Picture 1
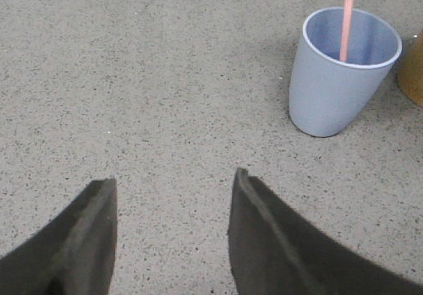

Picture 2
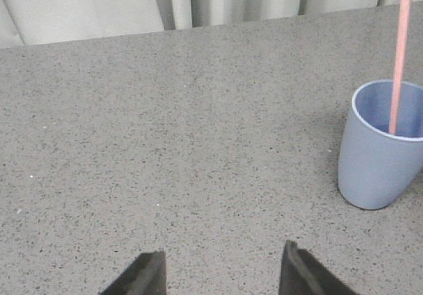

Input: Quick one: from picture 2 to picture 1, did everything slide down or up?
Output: Up
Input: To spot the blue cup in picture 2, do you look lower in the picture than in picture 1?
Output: Yes
